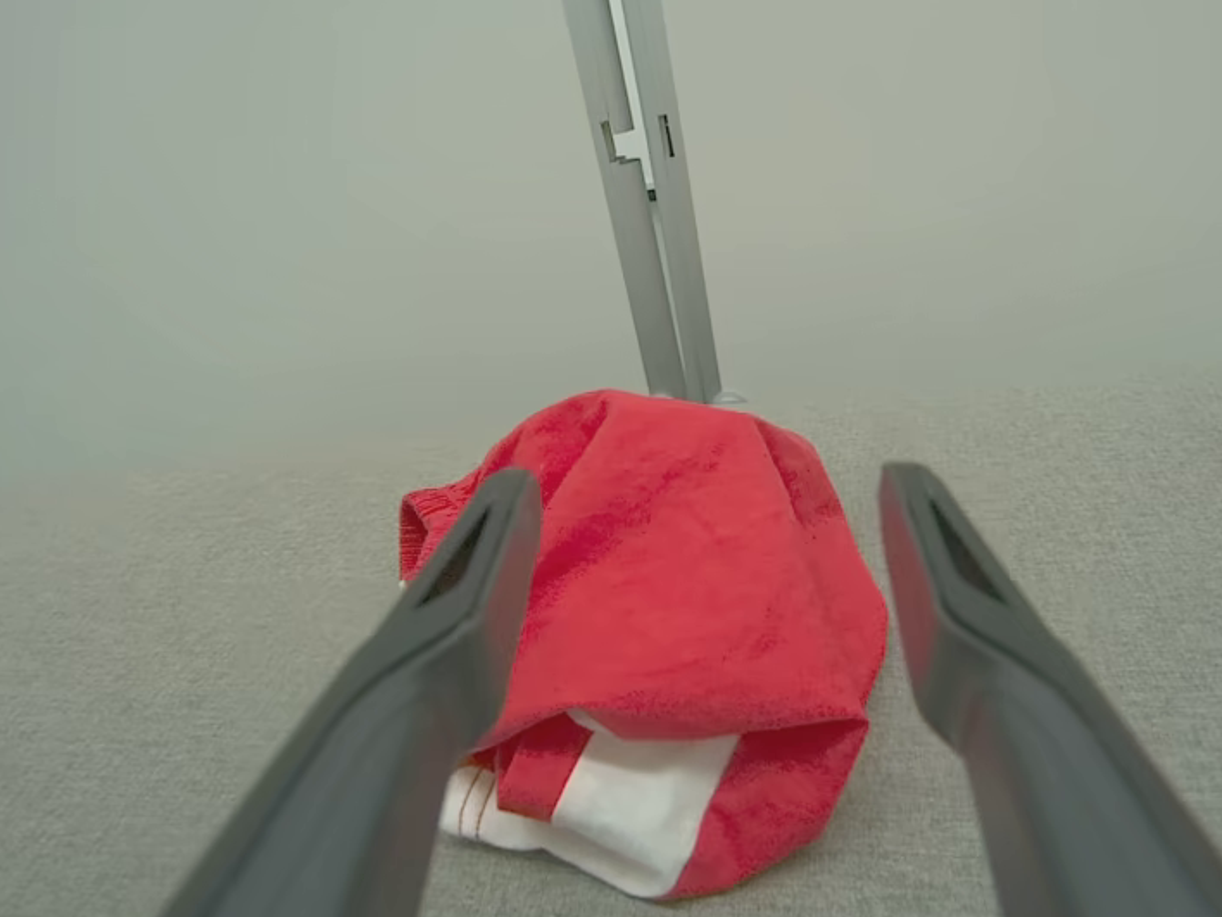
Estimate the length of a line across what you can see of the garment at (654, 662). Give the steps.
True span ≈ 15.3 cm
Opposite edges: (610, 392), (692, 893)
Span in the image = √((692 − 610)² + (893 − 392)²) = 508 px
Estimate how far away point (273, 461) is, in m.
0.539
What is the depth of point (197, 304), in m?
0.903
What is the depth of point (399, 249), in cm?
83.9
